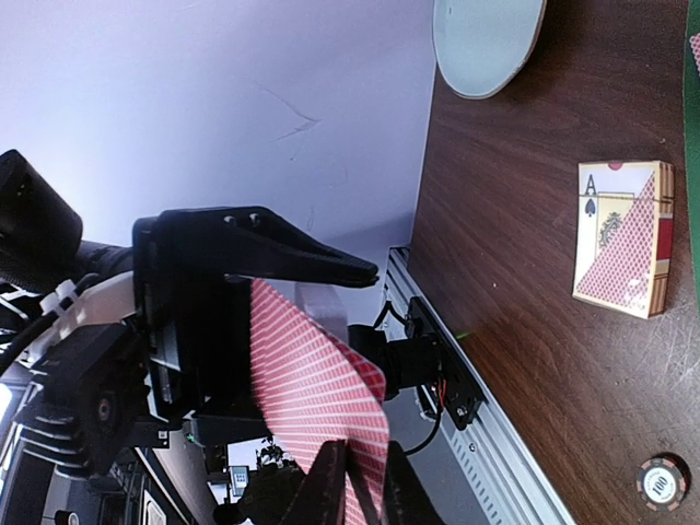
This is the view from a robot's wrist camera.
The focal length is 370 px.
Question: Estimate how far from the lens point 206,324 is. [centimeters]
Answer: 15.1 centimeters.

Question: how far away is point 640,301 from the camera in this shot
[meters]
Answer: 0.171 meters.

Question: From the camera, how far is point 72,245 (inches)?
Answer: 6.1 inches.

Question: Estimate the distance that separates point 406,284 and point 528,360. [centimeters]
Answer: 28.6 centimeters.

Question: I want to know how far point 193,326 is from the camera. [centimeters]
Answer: 14.6 centimeters.

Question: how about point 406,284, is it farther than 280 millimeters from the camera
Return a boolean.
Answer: True

